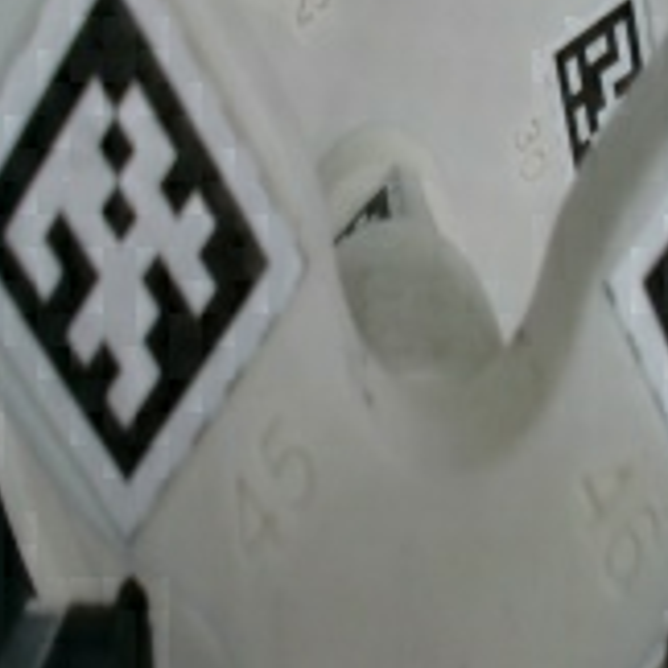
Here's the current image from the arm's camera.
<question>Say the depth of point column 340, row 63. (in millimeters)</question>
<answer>About 162 mm</answer>
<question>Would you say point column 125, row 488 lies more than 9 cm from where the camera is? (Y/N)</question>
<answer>N</answer>
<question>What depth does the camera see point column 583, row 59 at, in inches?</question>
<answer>About 6.3 in</answer>
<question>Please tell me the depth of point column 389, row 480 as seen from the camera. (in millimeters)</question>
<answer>About 65 mm</answer>
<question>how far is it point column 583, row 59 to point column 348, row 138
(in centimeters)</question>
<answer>About 6.0 cm</answer>
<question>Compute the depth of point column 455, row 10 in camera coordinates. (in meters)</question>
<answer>About 0.159 m</answer>
